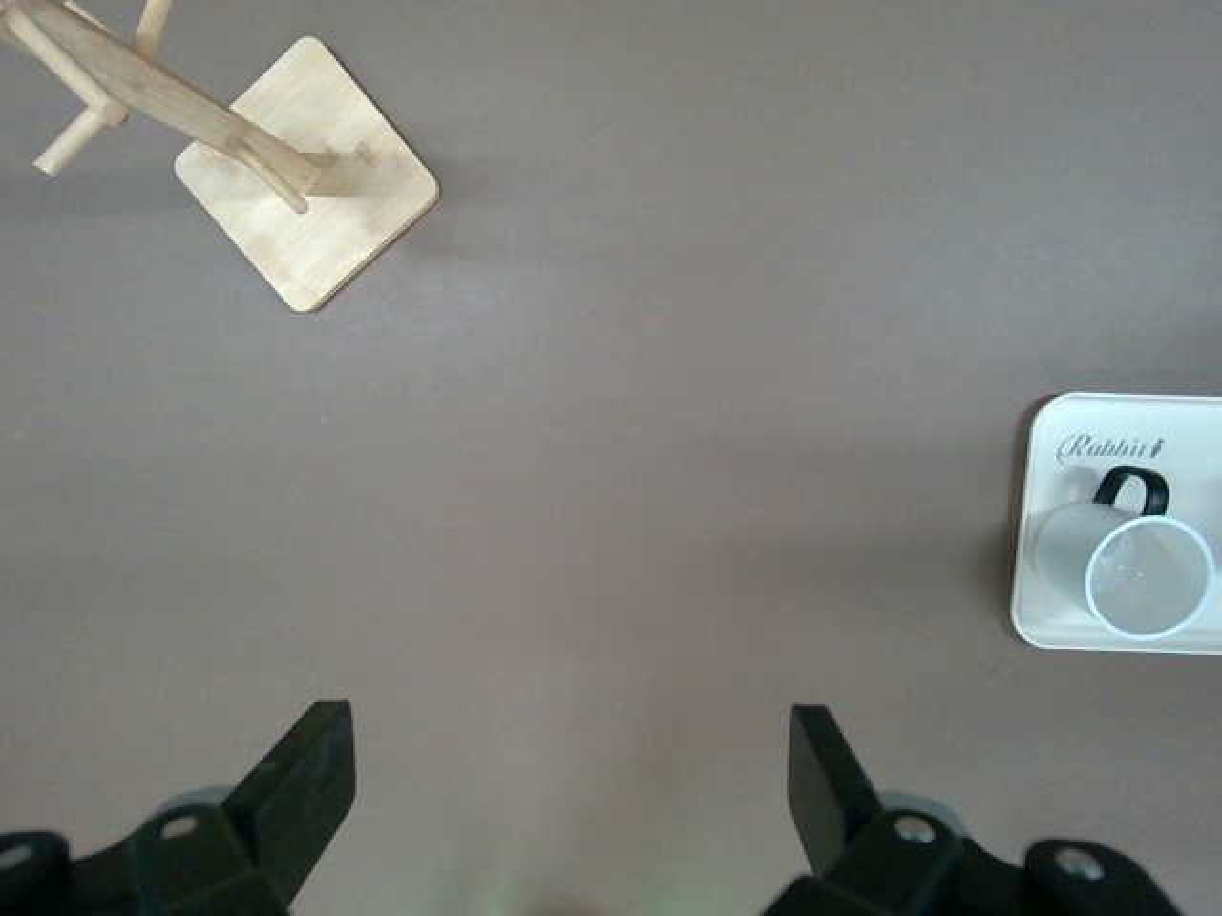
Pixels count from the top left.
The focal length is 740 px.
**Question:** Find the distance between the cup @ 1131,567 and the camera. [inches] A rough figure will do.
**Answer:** 24 in

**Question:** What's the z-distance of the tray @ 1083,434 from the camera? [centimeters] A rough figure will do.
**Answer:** 61 cm

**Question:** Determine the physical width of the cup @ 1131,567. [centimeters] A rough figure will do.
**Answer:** 9 cm

